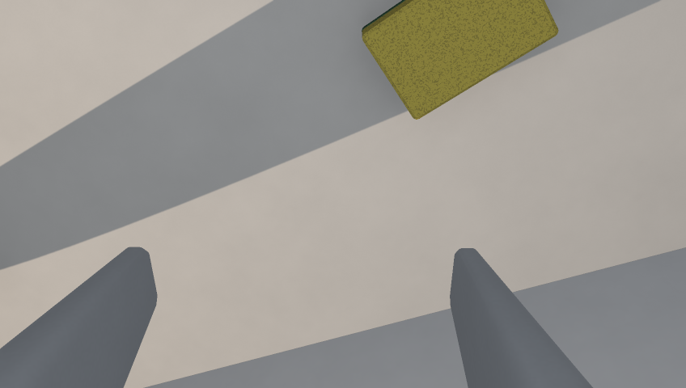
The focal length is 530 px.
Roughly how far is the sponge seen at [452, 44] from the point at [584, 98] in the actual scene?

~4.2in

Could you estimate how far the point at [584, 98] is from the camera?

Its depth is about 14.0in.

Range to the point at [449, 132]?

Close to 14.5in.

